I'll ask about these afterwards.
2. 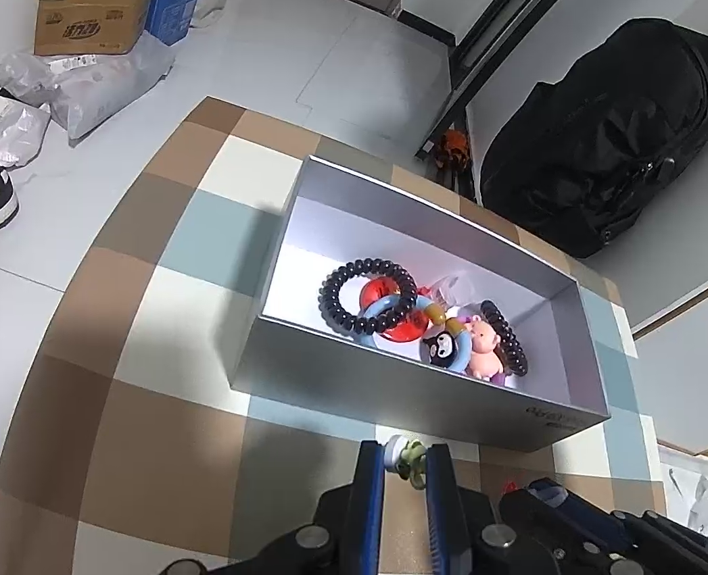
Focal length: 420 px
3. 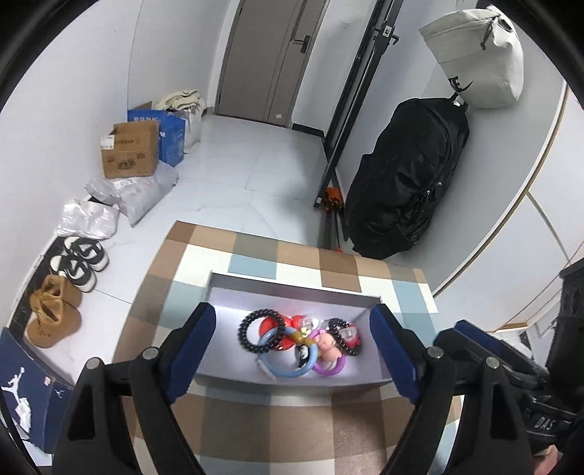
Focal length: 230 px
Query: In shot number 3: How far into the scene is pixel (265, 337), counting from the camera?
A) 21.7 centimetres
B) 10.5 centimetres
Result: A
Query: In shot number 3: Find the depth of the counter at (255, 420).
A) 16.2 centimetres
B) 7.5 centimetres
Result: A
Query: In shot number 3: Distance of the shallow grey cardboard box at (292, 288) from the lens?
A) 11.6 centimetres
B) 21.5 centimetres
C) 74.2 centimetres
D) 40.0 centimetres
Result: B
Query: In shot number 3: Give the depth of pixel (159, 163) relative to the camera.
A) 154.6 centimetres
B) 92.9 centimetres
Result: B
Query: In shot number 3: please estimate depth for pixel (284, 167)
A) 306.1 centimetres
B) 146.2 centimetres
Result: B
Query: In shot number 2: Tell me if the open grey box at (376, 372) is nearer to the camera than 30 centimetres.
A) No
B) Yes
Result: B
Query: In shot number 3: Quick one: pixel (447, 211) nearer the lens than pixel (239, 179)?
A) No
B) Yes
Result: B
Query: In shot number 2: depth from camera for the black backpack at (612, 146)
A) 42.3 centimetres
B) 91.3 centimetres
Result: A
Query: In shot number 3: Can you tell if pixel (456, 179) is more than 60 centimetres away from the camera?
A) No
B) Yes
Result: A
